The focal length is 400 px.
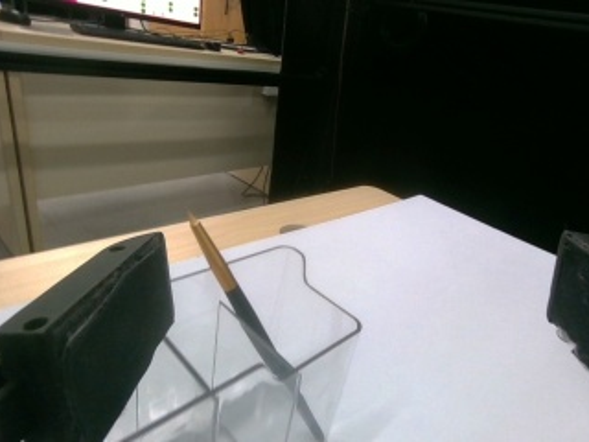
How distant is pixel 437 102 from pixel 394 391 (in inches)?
47.74

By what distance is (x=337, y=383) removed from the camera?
0.649 feet

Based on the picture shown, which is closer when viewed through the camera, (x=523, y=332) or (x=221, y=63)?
(x=523, y=332)

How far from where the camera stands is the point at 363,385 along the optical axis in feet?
0.878

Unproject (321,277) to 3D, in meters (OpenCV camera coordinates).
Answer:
(0.026, 0.054, 0.381)

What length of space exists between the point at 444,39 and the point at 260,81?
0.606 m

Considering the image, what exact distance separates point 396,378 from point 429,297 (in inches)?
4.74

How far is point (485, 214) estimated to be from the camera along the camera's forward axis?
1.223 meters

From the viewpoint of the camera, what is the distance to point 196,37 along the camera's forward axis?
6.065 ft

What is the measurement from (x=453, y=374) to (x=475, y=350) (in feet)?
0.135

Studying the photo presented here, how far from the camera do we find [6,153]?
123.0 centimetres

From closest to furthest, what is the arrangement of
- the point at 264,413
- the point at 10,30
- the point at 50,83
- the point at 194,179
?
the point at 264,413 → the point at 10,30 → the point at 50,83 → the point at 194,179

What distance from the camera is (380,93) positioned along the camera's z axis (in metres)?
1.463

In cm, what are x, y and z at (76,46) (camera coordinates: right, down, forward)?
(-63.1, -50.6, 119.6)

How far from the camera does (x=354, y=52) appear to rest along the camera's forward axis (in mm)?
1409

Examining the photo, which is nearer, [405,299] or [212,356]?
[212,356]

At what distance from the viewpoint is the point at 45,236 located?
4.889ft
